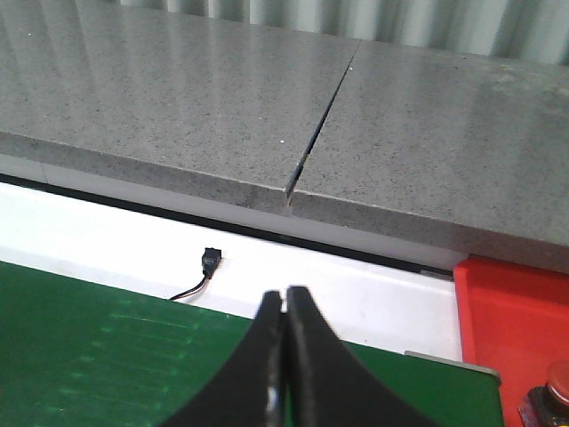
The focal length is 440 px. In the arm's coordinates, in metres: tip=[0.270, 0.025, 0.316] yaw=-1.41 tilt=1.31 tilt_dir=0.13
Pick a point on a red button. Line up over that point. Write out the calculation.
Red button: pixel (559, 382)
Spot straight below the gripper: below the image
Error right in the image ≈ 0.240 m
Error up in the image ≈ 0.132 m
Image right, in the arm's axes = (cos(yaw), sin(yaw)) = (cos(-1.41), sin(-1.41)) = (0.160, -0.987)
Image up, in the arm's axes = (-sin(yaw), cos(yaw)) = (0.987, 0.160)
Move = error right × image right + error up × image up = 0.240 × (0.160, -0.987) + 0.132 × (0.987, 0.160) = (0.169, -0.216) m
Goal = tip + move = (0.270, 0.025) + (0.169, -0.216) = (0.439, -0.191) m
Length of the move = √(0.169² + (-0.216)²) = 0.274 m
Already lined up (within 0.02 m)? 0.274 ≥ 0.02, so no
